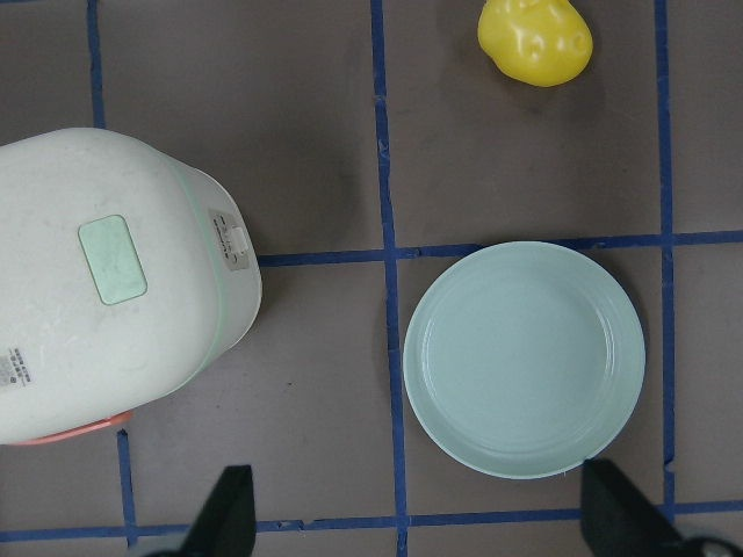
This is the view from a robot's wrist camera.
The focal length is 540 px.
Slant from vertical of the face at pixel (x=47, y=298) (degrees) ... 88 degrees
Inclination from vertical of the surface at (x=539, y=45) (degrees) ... 72 degrees
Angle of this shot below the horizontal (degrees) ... 85 degrees
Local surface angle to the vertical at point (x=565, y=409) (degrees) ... 88 degrees
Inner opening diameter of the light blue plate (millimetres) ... 189 mm
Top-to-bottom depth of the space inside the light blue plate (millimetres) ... 13 mm
